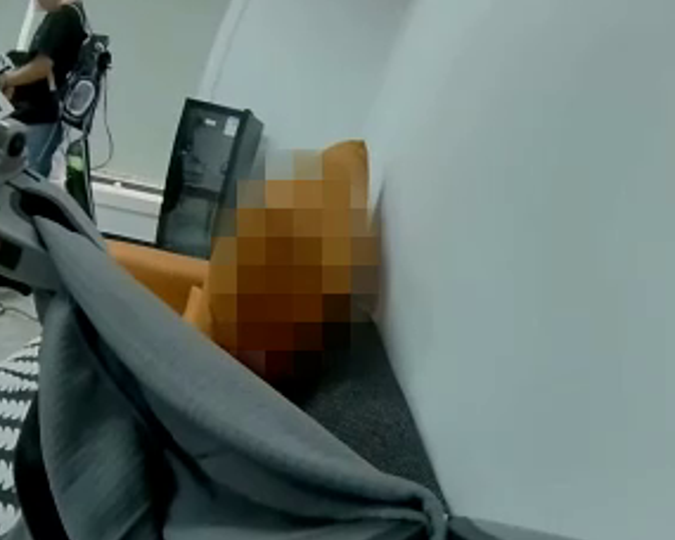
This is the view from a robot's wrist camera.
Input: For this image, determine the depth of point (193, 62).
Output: 2.32m
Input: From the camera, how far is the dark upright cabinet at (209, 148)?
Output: 1.99m
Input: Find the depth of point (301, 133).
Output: 2.27m
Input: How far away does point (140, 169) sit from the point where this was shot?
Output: 2.53m
